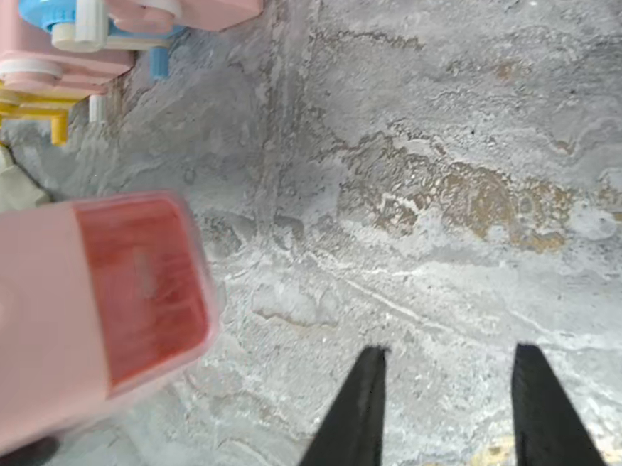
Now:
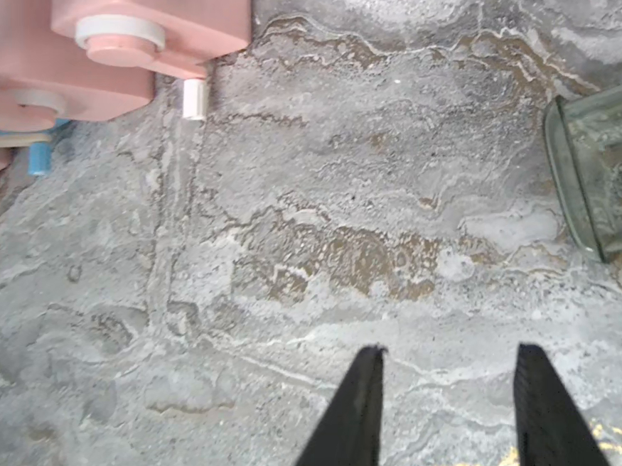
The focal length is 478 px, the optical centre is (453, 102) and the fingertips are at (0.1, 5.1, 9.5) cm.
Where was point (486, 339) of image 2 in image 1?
out of view
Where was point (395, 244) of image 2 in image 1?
[520, 188]
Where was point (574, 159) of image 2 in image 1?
out of view
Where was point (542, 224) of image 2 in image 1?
out of view
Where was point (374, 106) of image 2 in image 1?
[503, 31]
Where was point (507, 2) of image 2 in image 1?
out of view
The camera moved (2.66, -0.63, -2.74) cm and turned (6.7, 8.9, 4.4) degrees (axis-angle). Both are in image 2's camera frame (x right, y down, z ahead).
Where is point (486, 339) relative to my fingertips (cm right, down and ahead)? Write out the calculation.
Match in image 1: out of view, so can't triangulate
Depth by eye ≈ 19.2 cm
Right of the camera ≈ 1.3 cm
Down from the camera ≈ 8.9 cm
From the fingertips = (right, down, depth) - fingertips = (1.3, 8.9, 19.2) - (0.1, 5.1, 9.5) = (1.2, 3.8, 9.7) cm
Between the fingers? no
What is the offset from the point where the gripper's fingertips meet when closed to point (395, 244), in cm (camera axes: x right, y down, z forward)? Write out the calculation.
Match in image 1: (520, 188)
Lens distortion: small
Corrected for the turn = (520, 188) rotated by (-6.7, -8.9, -4.4) degrees = (455, 243)
Disparity in x = 455 - 395 = 60 px
Pixels from centre = 455 - 453 = 2 px
Depth = (focal length · move right - pixels from centre · move ahead) / disparity = (478 · 2.66 - 2 · (-2.74)) / 60 = (1271.48 - (-5.48)) / 60 = 1276.96 / 60 = 21.3 cm
Right of the camera ≈ -2.6 cm
Down from the camera ≈ 5.9 cm
From the fingertips = (right, down, depth) - fingertips = (-2.6, 5.9, 21.3) - (0.1, 5.1, 9.5) = (-2.7, 0.8, 11.8) cm
Between the fingers? no
